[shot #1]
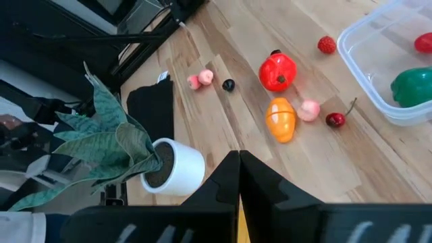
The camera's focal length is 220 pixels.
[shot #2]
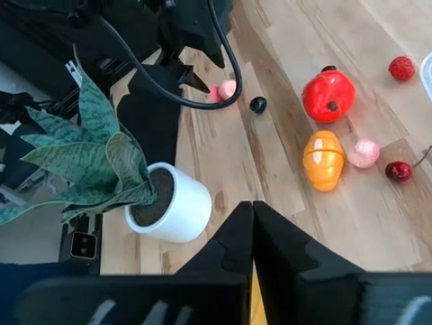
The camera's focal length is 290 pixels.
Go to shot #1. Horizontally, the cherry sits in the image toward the right.
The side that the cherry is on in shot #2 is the right.
